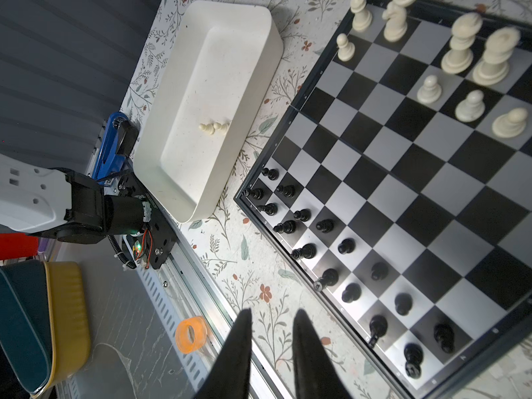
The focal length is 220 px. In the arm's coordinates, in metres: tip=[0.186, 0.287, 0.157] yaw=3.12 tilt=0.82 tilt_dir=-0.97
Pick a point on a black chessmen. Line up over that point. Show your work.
Black chessmen: pixel (329, 277)
Where the gripper would land: (346, 275)
Error right in the picture: about -0.013 m
Error up in the picture: about -0.001 m
Picture right, in the arm's axes = (cos(yaw), sin(yaw)) = (cos(3.12), sin(3.12)) = (-1.000, 0.022)
Picture up, in the arm's axes = (-sin(yaw), cos(yaw)) = (-0.022, -1.000)
Move = error right * picture right + error up * picture up = -0.013 * (-1.000, 0.022) + (-0.001) * (-0.022, -1.000) = (0.013, 0.001) m
Goal = tip + move = (0.186, 0.287) + (0.013, 0.001) = (0.199, 0.288) m
Length of the move = sqrt(0.013^2 + 0.001^2) = 0.013 m
Already lined up (within 0.02 m)? 0.013 < 0.02, so yes
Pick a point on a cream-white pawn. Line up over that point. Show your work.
Cream-white pawn: pixel (509, 123)
Where the gripper would land: (346, 275)
Error right in the picture: about 0.112 m
Error up in the picture: about 0.099 m
Picture right, in the arm's axes = (cos(yaw), sin(yaw)) = (cos(3.12), sin(3.12)) = (-1.000, 0.022)
Picture up, in the arm's axes = (-sin(yaw), cos(yaw)) = (-0.022, -1.000)
Move = error right * picture right + error up * picture up = 0.112 * (-1.000, 0.022) + 0.099 * (-0.022, -1.000) = (-0.114, -0.097) m
Goal = tip + move = (0.186, 0.287) + (-0.114, -0.097) = (0.072, 0.190) m
Length of the move = sqrt((-0.114)^2 + (-0.097)^2) = 0.150 m
Already lined up (within 0.02 m)? 0.150 >= 0.02, so no
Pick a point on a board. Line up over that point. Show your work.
Board: pixel (478, 220)
Where the gripper would land: (346, 275)
Error right in the picture: about 0.094 m
Error up in the picture: about 0.043 m
Picture right, in the arm's axes = (cos(yaw), sin(yaw)) = (cos(3.12), sin(3.12)) = (-1.000, 0.022)
Picture up, in the arm's axes = (-sin(yaw), cos(yaw)) = (-0.022, -1.000)
Move = error right * picture right + error up * picture up = 0.094 * (-1.000, 0.022) + 0.043 * (-0.022, -1.000) = (-0.095, -0.041) m
Goal = tip + move = (0.186, 0.287) + (-0.095, -0.041) = (0.091, 0.246) m
Length of the move = sqrt((-0.095)^2 + (-0.041)^2) = 0.103 m
Already lined up (within 0.02 m)? 0.103 >= 0.02, so no
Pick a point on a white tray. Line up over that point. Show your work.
White tray: pixel (223, 61)
Where the gripper would land: (346, 275)
Error right in the picture: about -0.171 m
Error up in the picture: about 0.278 m
Picture right, in the arm's axes = (cos(yaw), sin(yaw)) = (cos(3.12), sin(3.12)) = (-1.000, 0.022)
Picture up, in the arm's axes = (-sin(yaw), cos(yaw)) = (-0.022, -1.000)
Move = error right * picture right + error up * picture up = -0.171 * (-1.000, 0.022) + 0.278 * (-0.022, -1.000) = (0.165, -0.282) m
Goal = tip + move = (0.186, 0.287) + (0.165, -0.282) = (0.351, 0.005) m
Length of the move = sqrt(0.165^2 + (-0.282)^2) = 0.327 m
Already lined up (within 0.02 m)? 0.327 >= 0.02, so no
